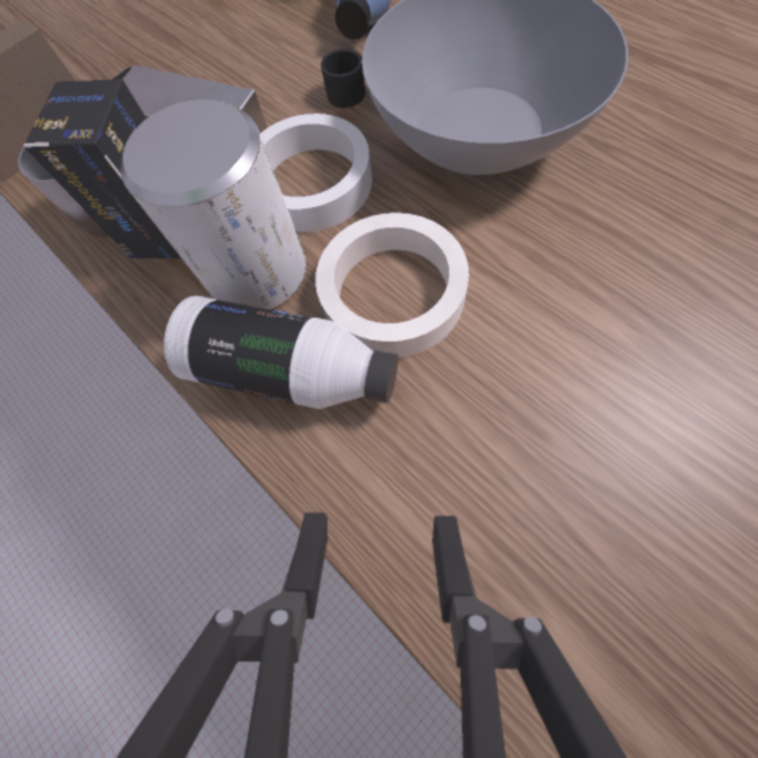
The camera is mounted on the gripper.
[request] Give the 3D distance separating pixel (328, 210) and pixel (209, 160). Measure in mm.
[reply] 114 mm
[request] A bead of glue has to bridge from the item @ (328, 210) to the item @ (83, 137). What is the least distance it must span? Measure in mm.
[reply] 44 mm
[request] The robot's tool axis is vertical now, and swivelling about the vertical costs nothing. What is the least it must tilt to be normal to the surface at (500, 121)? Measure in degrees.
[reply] 0 degrees
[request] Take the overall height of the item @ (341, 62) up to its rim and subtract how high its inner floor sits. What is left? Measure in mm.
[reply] 22 mm
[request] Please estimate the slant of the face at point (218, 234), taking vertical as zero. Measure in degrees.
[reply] 0 degrees
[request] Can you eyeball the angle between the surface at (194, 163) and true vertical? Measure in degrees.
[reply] 90 degrees
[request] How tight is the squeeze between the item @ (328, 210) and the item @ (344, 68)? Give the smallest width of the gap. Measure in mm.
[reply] 40 mm
